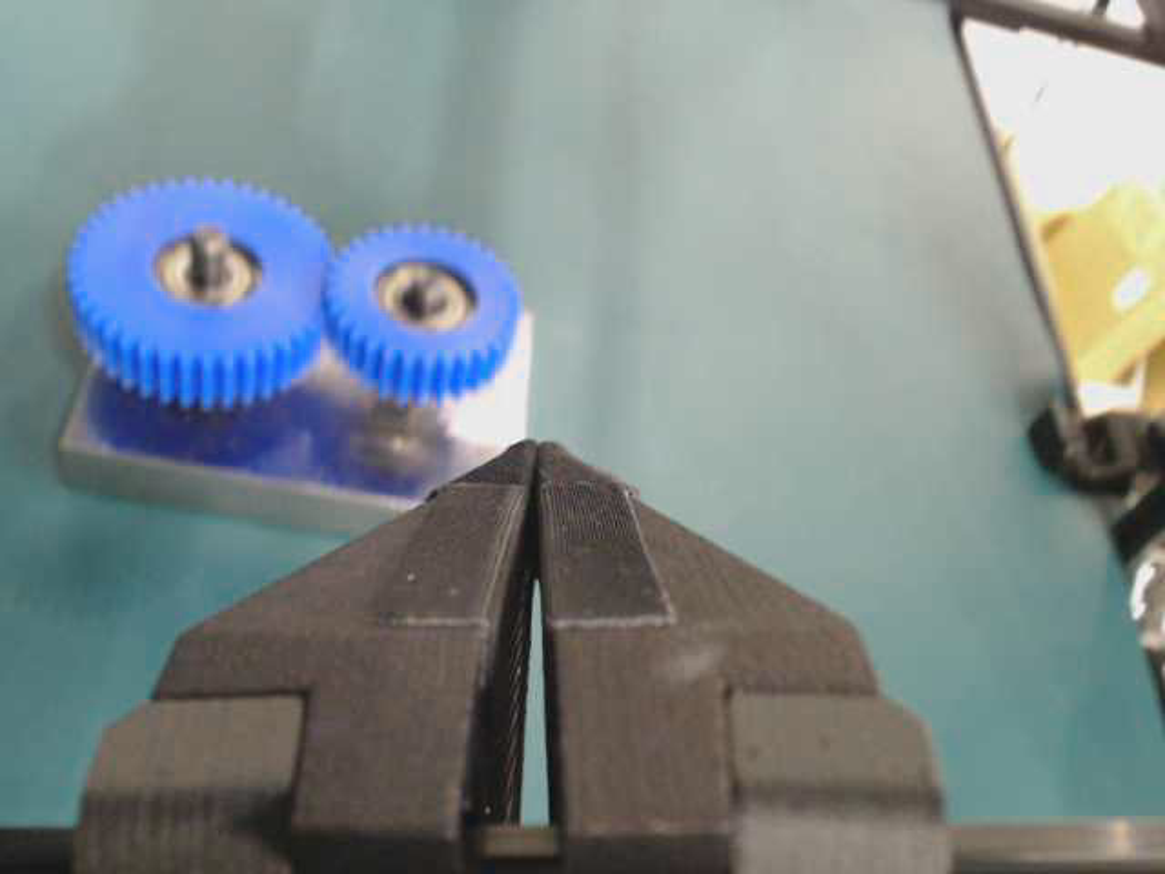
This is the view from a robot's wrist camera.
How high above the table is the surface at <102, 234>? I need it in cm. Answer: 6.6
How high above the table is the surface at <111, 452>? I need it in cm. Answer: 2.2
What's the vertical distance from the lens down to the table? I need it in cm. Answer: 34.4
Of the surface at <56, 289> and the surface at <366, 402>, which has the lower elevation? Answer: surface at <56, 289>
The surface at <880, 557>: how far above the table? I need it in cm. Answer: 0.0
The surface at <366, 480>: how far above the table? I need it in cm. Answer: 2.1
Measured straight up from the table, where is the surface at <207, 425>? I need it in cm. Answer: 2.2
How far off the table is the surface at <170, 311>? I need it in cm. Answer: 6.7
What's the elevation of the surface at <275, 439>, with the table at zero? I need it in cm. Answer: 2.2
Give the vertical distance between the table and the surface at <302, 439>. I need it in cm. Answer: 2.2
